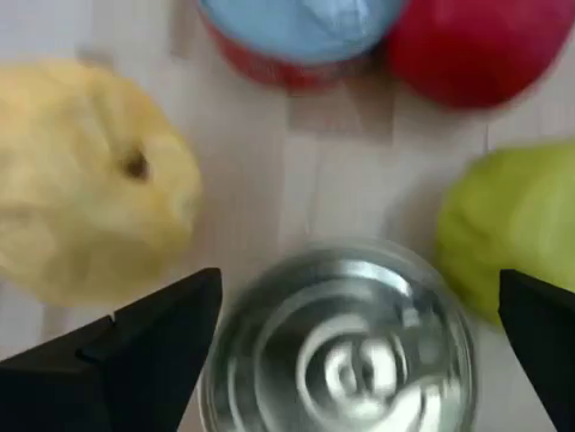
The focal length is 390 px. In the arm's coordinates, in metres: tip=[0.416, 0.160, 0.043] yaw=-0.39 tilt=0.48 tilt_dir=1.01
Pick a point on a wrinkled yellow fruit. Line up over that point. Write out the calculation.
Wrinkled yellow fruit: at (60, 180)
Spot straight below the gripper: (357, 282)
Error right in the image ≈ -0.077 m
Error up in the image ≈ 0.025 m
Image right, in the arm's axes = (cos(yaw), sin(yaw)) = (cos(-0.39), sin(-0.39)) = (0.925, -0.380)
Image up, in the arm's axes = (-sin(yaw), cos(yaw)) = (0.380, 0.925)
Move = error right × image right + error up × image up = -0.077 × (0.925, -0.380) + 0.025 × (0.380, 0.925) = (-0.062, 0.052) m
New position = tip + move = (0.416, 0.160) + (-0.062, 0.052) = (0.354, 0.212) m
Distance to move = √((-0.062)² + 0.052²) = 0.081 m
Lined up to begin with (within 0.02 m)? 0.081 ≥ 0.02, so no
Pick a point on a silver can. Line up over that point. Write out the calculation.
Silver can: at (342, 348)
Spot straight below the gripper: (357, 282)
Error right in the image ≈ -0.004 m
Error up in the image ≈ -0.018 m
Image right, in the arm's axes = (cos(yaw), sin(yaw)) = (cos(-0.39), sin(-0.39)) = (0.925, -0.380)
Image up, in the arm's axes = (-sin(yaw), cos(yaw)) = (0.380, 0.925)
Move = error right × image right + error up × image up = -0.004 × (0.925, -0.380) + (-0.018) × (0.380, 0.925) = (-0.011, -0.015) m
New position = tip + move = (0.416, 0.160) + (-0.011, -0.015) = (0.405, 0.145) m
Distance to move = √((-0.011)² + (-0.015)²) = 0.019 m
Lined up to begin with (within 0.02 m)? 0.019 < 0.02, so yes
